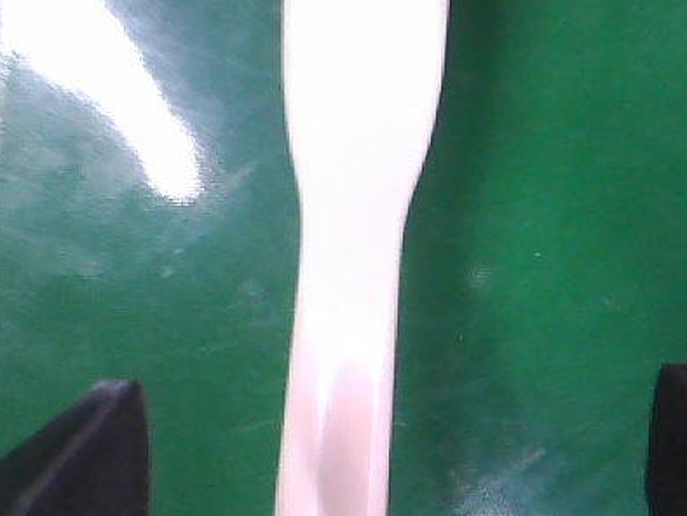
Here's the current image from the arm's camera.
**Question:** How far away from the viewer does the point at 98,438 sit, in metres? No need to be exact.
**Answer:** 0.10 m

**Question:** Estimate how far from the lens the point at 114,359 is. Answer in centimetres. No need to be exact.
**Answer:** 26 cm

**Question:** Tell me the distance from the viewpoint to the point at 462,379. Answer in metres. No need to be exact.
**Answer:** 0.26 m

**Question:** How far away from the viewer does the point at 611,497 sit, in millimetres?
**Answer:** 264 mm

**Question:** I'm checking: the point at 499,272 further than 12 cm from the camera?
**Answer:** yep

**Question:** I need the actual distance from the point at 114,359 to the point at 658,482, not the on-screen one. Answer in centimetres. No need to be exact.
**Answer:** 19 cm

